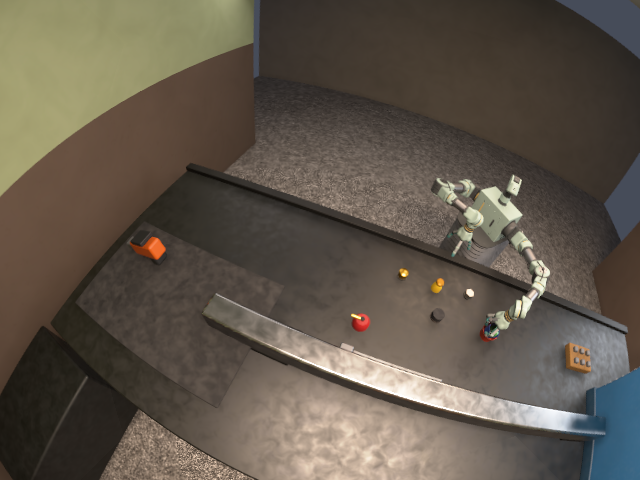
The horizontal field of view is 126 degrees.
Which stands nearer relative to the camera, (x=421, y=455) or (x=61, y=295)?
(x=421, y=455)

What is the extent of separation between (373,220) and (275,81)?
406.4cm

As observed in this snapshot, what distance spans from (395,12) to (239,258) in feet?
15.475

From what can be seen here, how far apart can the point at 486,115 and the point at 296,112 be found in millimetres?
3367

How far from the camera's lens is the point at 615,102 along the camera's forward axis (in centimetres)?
274.7

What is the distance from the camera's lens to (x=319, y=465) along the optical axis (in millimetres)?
879

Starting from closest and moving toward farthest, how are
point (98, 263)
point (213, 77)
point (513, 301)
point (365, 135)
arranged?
point (98, 263)
point (513, 301)
point (213, 77)
point (365, 135)

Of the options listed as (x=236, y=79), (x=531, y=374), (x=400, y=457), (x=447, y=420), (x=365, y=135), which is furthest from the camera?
(x=365, y=135)

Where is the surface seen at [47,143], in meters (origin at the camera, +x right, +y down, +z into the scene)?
(-1.581, -0.560, 1.083)

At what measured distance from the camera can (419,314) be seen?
135.4cm

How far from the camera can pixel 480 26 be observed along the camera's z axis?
3.234 m

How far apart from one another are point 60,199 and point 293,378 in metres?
1.763

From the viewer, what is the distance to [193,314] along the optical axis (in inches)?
46.95

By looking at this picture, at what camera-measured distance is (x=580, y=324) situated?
4.404 feet

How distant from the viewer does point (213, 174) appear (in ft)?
6.027

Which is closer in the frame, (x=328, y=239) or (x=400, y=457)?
(x=400, y=457)

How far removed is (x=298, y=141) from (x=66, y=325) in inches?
131.81

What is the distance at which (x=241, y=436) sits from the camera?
36.36 inches

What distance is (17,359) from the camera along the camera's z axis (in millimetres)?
1085

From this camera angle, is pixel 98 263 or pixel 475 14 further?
pixel 475 14

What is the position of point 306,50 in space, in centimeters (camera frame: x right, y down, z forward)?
(-25.7, -360.1, 469.6)

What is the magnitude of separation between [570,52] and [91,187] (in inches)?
250.50

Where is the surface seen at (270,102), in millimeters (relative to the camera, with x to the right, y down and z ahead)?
(-839, -2331, 4492)
